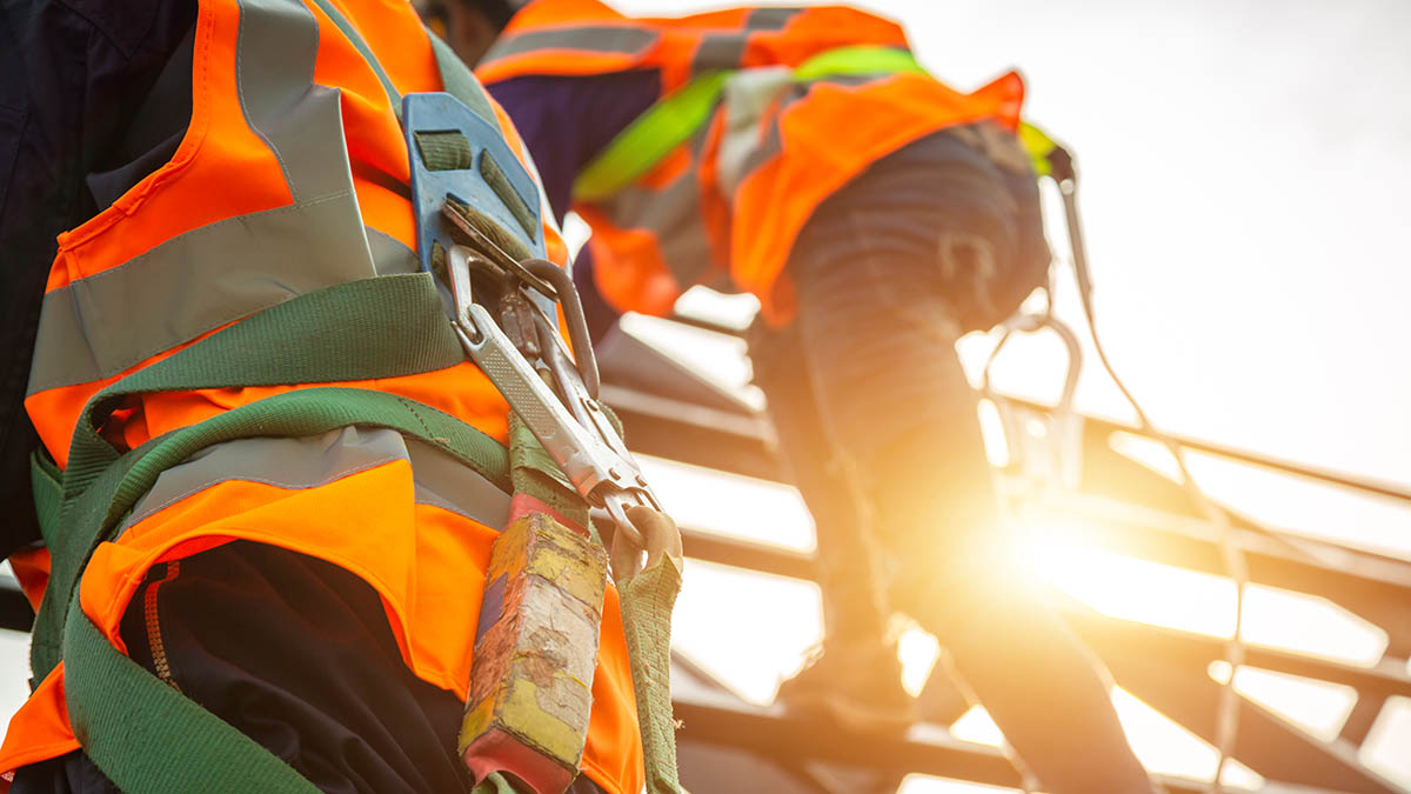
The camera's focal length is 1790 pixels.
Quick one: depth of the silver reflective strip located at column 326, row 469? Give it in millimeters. Estimated at 878 mm.
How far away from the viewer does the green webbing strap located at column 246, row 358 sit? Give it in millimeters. I'd say 919 mm.
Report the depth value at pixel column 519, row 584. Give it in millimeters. It's roughly 889 mm from the lens.
